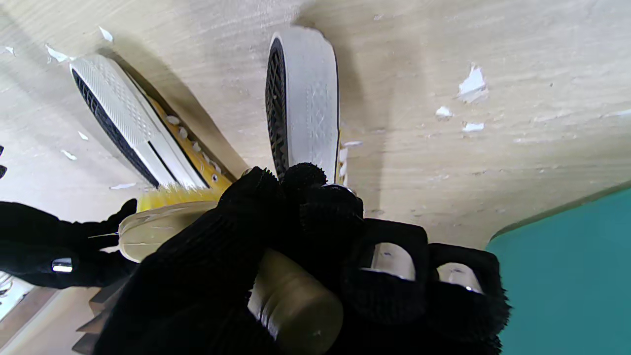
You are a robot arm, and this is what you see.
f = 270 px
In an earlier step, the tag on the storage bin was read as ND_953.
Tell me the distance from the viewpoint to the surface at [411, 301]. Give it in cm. 6.5 cm
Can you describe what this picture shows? Black-covered hands or grippers work with a brush and yellow shoes with white soles on a worn, pale surface, with a teal area at one side.
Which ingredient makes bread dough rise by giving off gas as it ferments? Yeast
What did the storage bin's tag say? ND_953
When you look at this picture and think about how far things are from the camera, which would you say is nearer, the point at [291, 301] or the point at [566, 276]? the point at [291, 301]
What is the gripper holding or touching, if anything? A beige brush with yellow bristles
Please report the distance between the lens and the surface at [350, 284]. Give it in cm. 6.8 cm
